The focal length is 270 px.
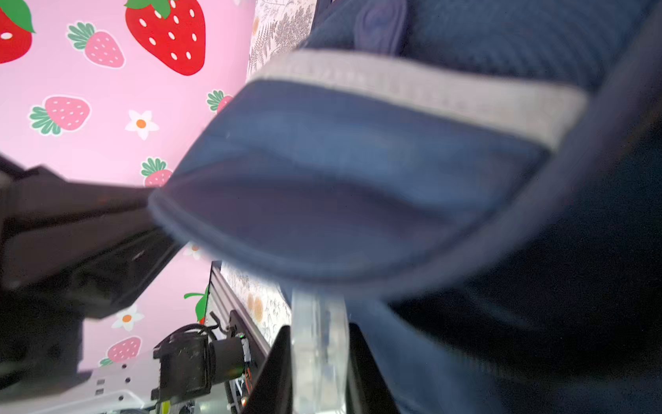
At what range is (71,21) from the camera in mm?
489

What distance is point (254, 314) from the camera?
19.64 inches

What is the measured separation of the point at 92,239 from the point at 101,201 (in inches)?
0.69

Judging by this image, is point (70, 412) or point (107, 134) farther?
point (107, 134)

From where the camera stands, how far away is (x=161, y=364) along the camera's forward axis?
394 mm

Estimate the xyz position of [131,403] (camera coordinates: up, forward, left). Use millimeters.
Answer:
(-241, 355, 263)

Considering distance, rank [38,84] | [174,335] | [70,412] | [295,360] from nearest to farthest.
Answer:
[295,360] → [70,412] → [174,335] → [38,84]

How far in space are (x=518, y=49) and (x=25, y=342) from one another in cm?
18.0

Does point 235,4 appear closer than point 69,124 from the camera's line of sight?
No

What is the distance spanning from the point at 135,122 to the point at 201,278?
0.407 metres

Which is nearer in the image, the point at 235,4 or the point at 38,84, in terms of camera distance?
the point at 38,84

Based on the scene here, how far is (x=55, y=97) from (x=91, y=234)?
0.636 meters

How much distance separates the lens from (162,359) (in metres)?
0.398

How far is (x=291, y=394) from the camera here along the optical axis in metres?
0.080

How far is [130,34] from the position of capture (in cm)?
54.7

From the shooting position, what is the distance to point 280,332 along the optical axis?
0.284 feet

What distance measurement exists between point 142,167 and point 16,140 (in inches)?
8.16

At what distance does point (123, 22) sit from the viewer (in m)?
0.536

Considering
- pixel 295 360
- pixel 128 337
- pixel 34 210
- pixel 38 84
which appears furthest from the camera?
pixel 128 337

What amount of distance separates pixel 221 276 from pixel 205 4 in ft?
2.090

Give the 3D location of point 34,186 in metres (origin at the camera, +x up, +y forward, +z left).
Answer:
(0.009, 0.108, 0.128)

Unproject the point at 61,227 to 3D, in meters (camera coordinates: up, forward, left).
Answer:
(-0.008, 0.105, 0.111)

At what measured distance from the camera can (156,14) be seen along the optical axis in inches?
22.28
